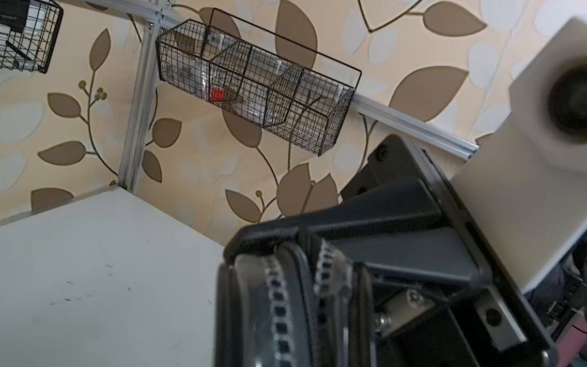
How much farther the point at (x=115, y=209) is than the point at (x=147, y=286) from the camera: 16.2 cm.
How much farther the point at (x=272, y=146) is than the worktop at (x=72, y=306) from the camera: 26.4 cm.
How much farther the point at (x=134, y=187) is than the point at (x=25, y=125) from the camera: 31.2 cm.
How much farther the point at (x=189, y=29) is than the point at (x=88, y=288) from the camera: 20.3 cm.
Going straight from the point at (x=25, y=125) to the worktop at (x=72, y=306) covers 33.1 cm.
